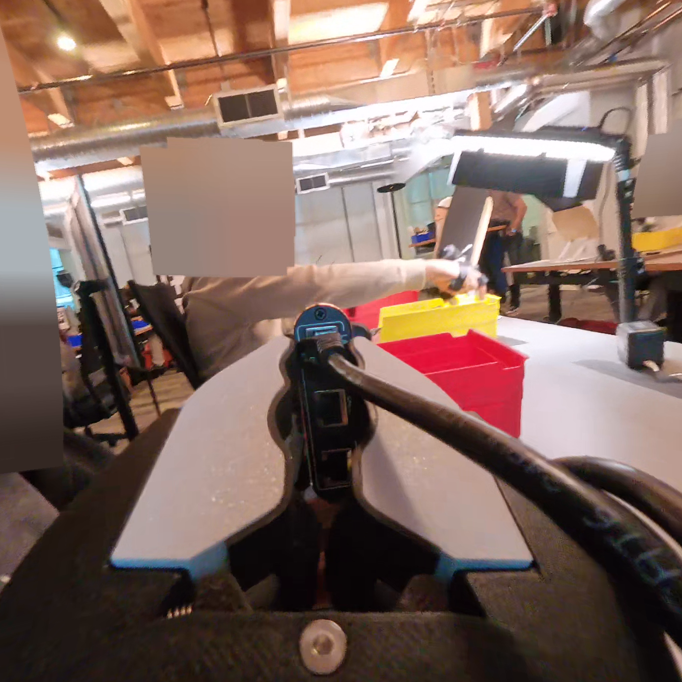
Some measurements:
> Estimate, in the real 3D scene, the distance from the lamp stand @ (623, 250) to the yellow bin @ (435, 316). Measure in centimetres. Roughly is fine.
38
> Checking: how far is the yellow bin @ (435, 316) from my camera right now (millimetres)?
1006
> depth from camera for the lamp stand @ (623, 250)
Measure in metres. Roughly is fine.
0.83
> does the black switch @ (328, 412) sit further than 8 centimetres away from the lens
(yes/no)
Yes.
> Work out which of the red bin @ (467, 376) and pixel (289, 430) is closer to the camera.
pixel (289, 430)
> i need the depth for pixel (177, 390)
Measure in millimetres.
4176
